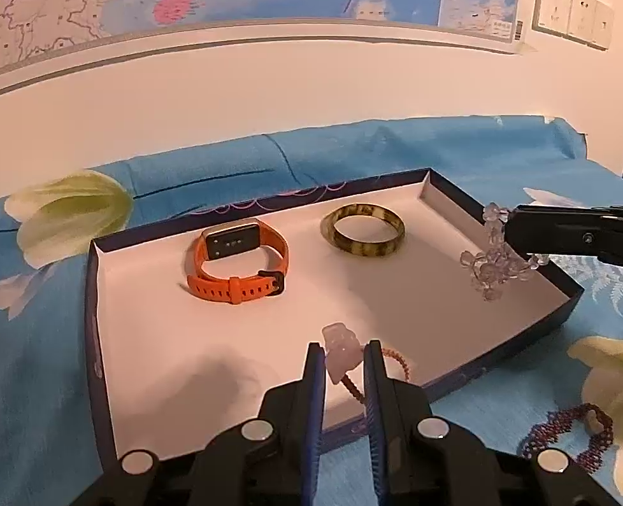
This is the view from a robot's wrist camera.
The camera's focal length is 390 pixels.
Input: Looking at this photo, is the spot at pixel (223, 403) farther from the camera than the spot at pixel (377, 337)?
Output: nope
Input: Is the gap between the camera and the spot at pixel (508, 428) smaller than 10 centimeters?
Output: nope
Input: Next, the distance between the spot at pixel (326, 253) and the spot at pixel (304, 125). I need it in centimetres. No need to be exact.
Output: 16 centimeters
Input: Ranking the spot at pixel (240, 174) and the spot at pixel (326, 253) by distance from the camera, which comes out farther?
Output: the spot at pixel (240, 174)
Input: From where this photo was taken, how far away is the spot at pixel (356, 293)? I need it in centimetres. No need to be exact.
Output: 26 centimeters
